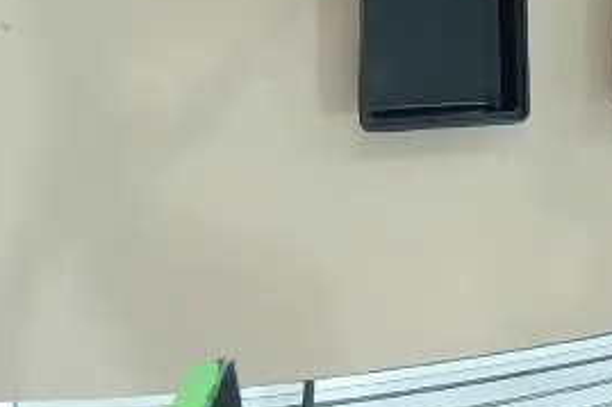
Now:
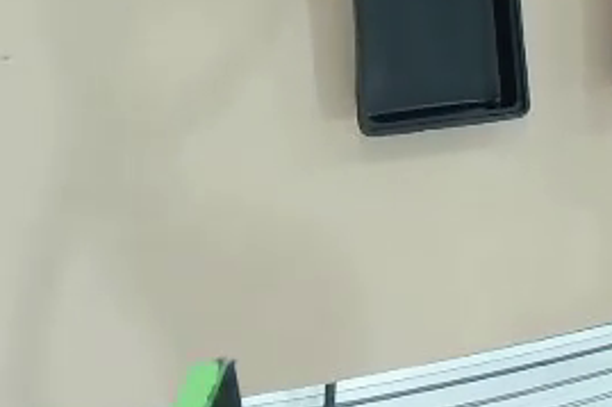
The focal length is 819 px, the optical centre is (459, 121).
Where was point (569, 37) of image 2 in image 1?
[571, 47]
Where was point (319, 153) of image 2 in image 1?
[316, 146]
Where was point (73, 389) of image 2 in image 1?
[52, 372]
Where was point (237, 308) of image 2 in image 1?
[224, 298]
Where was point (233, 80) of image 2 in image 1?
[235, 67]
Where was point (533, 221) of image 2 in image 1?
[525, 229]
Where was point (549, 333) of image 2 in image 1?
[534, 342]
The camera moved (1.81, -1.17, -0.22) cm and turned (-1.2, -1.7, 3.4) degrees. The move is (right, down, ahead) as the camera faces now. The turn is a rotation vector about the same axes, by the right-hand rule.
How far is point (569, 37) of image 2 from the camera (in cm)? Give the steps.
Match in image 1: (571, 47)
Lens distortion: small
With the camera's turn undone = (571, 47) rotated by (1.2, 1.7, -3.4) degrees = (591, 22)
Shift in x = 591 - 569 = 22 px
Pixels from centre = 591 - 459 = 132 px
Depth = (focal length × move right - pixels from centre × move ahead) / shift = (819 × 1.81 - 132 × (-0.22)) / 22 = (1482.39 - (-29.04)) / 22 = 1511.43 / 22 = 68.7 cm
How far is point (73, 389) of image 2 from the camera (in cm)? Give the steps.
Match in image 1: (52, 372)
Lens distortion: too large to triangulate
Depth by eye ≈ 54.9 cm
